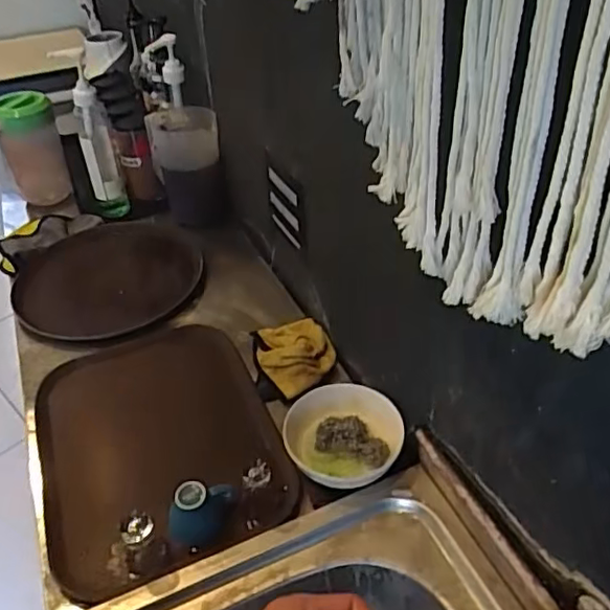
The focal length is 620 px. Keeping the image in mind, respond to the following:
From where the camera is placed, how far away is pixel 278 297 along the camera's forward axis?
3.562 feet

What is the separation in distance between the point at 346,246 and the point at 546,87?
0.525 meters

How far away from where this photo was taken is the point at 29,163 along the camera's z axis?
137.4 cm

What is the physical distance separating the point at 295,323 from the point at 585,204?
0.700 meters

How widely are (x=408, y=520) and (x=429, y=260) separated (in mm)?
392

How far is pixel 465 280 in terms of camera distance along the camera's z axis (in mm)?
443

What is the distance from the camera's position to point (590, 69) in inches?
11.51

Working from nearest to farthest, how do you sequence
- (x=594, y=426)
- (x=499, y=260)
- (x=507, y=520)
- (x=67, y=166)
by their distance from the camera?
1. (x=499, y=260)
2. (x=594, y=426)
3. (x=507, y=520)
4. (x=67, y=166)

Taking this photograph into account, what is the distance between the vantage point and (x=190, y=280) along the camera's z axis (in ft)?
3.900

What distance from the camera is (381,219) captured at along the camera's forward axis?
0.770 metres

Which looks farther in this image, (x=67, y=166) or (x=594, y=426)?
(x=67, y=166)

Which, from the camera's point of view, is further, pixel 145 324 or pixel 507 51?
pixel 145 324

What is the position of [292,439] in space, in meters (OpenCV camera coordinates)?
(-0.017, 0.179, 0.833)

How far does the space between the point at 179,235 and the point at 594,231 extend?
1022 millimetres

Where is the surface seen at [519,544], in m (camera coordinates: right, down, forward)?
(0.209, 0.233, 0.618)

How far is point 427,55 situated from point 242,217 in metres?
0.781

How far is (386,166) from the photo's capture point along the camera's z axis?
502 mm

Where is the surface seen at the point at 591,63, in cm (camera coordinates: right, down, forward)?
(13.8, -11.6, 29.3)

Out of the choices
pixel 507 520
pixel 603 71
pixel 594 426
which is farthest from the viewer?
pixel 507 520

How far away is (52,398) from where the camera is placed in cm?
94.0

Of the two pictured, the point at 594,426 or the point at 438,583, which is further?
the point at 438,583

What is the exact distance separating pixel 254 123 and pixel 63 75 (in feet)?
3.063

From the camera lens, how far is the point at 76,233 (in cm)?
121.7
